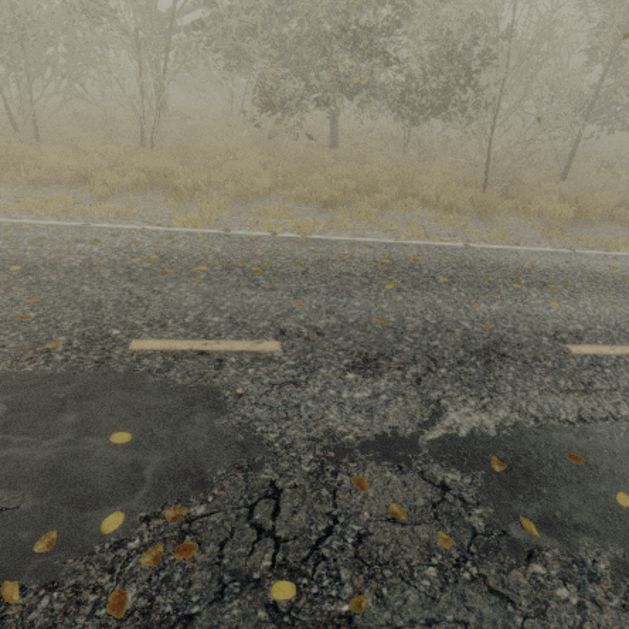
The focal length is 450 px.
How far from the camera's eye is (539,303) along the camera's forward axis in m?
6.40

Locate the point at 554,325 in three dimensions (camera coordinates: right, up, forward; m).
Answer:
(3.17, -0.13, 5.88)

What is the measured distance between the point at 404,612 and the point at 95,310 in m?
4.21

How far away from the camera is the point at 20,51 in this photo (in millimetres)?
11179

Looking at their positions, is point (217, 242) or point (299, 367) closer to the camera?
point (299, 367)

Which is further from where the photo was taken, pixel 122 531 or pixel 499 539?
pixel 499 539

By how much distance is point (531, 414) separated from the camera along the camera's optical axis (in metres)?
4.33

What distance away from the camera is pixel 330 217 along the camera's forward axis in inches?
369

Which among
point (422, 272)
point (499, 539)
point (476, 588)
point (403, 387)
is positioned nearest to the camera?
point (476, 588)

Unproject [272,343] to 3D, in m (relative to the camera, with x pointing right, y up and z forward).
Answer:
(-0.44, -0.30, 4.91)

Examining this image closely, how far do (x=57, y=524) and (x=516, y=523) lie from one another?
3137mm

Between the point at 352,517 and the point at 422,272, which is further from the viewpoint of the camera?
the point at 422,272

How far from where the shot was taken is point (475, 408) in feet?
14.2

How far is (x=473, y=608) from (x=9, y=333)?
15.3 ft

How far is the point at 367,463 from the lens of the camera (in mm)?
3662

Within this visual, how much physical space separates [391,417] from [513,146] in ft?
35.1

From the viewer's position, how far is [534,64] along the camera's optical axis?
11.0 metres

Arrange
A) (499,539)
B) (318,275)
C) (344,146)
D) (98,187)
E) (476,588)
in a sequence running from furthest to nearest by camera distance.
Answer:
(344,146), (98,187), (318,275), (499,539), (476,588)

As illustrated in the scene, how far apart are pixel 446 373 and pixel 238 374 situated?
214 centimetres

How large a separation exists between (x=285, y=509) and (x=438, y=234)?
23.8 ft

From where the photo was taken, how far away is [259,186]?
387 inches

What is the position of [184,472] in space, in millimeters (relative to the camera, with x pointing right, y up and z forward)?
(-949, -1154, 3444)

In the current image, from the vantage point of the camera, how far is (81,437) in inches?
143
